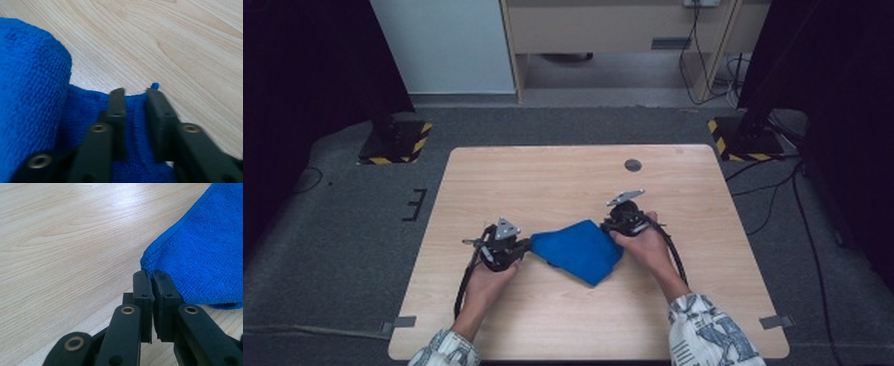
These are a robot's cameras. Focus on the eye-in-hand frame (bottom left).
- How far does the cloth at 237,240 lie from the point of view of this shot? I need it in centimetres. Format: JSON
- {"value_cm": 14.9}
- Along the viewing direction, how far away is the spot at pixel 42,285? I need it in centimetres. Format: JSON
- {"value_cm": 14.6}
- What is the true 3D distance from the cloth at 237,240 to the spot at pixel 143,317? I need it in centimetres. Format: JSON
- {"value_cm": 13.4}
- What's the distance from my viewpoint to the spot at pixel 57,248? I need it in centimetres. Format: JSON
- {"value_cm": 16.7}
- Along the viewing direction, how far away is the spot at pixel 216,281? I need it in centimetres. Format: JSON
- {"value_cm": 11.5}
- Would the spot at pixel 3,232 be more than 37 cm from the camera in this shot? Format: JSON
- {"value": false}
